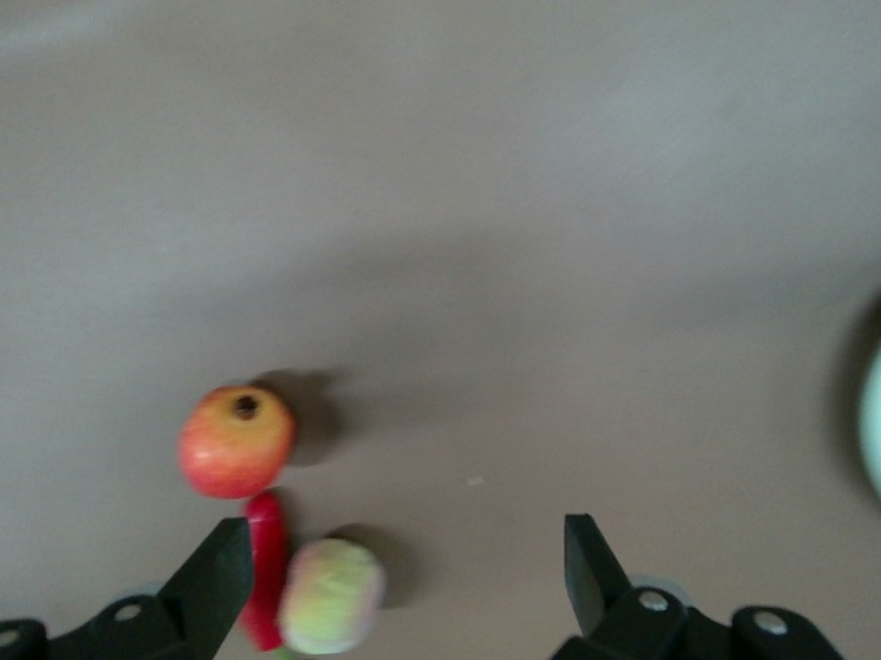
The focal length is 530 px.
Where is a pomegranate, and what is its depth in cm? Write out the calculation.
Pixel: (238, 442)
Edge pixels: (209, 495), (262, 390)
Size in pixels = sqrt((262 - 209)^2 + (495 - 390)^2) = 118 px
Actual size: about 8.3 cm
Depth = focal length * actual size / size in pixels = 530 * 8.3 / 118 = 37.3 cm
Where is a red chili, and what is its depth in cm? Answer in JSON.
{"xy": [266, 549], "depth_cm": 41.5}
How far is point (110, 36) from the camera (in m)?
0.363
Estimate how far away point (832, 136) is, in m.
0.315
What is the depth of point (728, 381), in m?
0.359
